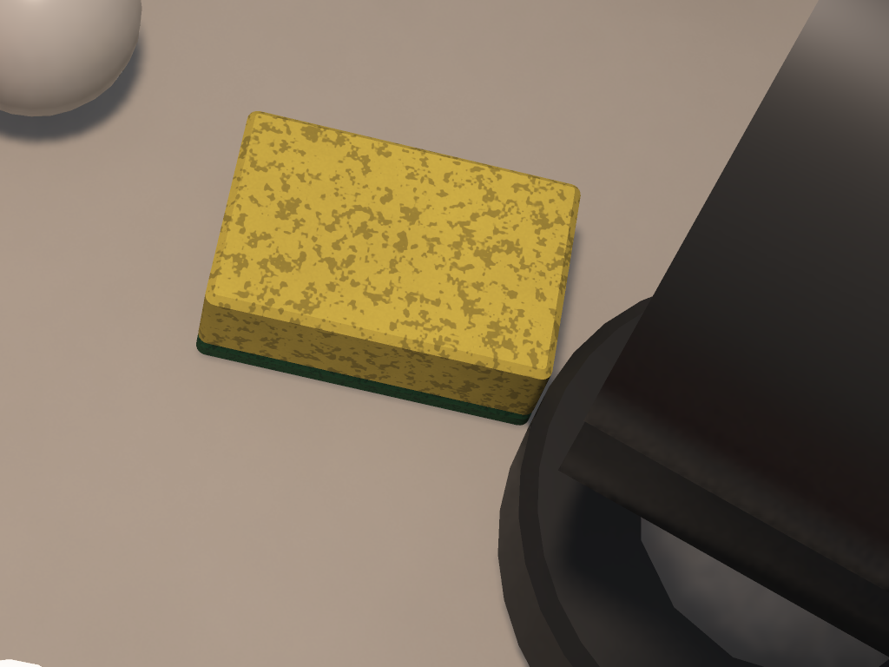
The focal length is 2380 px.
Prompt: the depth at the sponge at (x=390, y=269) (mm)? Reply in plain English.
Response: It's about 614 mm away.

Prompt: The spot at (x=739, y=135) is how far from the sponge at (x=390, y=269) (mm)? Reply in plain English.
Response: About 132 mm apart.

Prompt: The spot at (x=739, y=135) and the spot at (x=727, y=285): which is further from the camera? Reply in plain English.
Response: I'd go with the spot at (x=739, y=135).

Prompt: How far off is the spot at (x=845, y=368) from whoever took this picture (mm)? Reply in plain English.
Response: 308 mm from the camera.

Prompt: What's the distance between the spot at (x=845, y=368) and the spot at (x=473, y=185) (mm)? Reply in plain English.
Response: Estimated: 327 mm.

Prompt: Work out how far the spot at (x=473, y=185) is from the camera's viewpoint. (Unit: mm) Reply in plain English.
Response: I'd estimate 629 mm.

